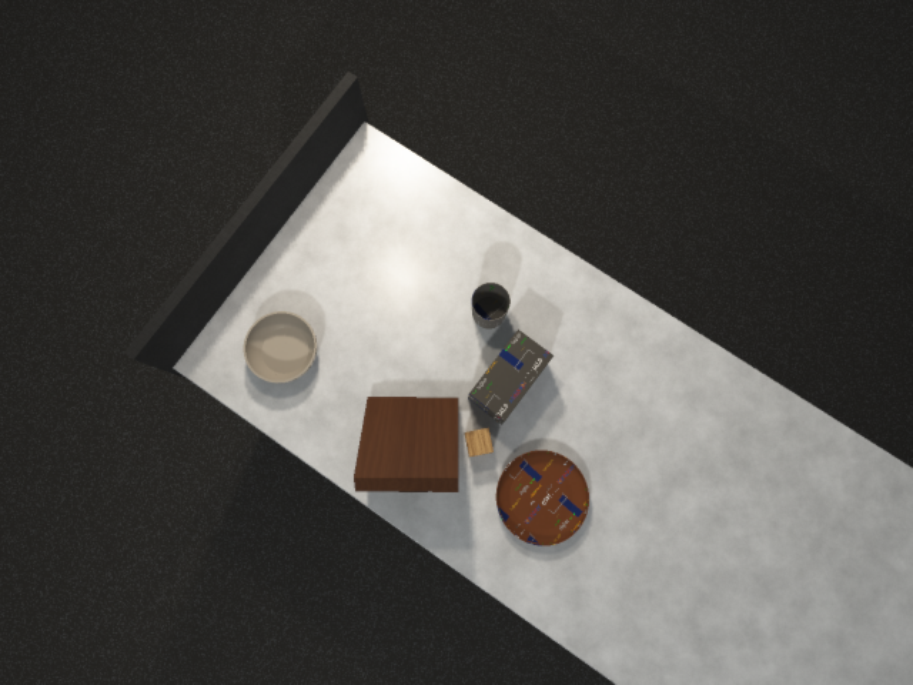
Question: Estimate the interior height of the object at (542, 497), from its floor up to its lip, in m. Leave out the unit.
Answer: 0.017

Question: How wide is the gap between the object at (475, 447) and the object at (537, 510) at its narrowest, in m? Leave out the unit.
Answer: 0.033

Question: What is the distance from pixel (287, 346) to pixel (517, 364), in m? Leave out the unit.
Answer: 0.413

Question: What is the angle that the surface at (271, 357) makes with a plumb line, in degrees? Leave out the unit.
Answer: 89

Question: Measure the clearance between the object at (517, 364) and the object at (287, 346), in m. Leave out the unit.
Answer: 0.275

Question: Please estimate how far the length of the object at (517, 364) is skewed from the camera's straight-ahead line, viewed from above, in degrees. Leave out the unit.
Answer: 38

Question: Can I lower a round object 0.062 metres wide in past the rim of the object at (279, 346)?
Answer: yes

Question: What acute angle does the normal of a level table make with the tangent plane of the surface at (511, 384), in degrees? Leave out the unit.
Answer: 90

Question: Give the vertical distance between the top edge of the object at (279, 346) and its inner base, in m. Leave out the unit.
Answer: 0.036

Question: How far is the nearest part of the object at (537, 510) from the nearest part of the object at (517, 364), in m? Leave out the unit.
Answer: 0.061

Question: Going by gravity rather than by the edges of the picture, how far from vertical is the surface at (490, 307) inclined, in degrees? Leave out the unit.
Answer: 89

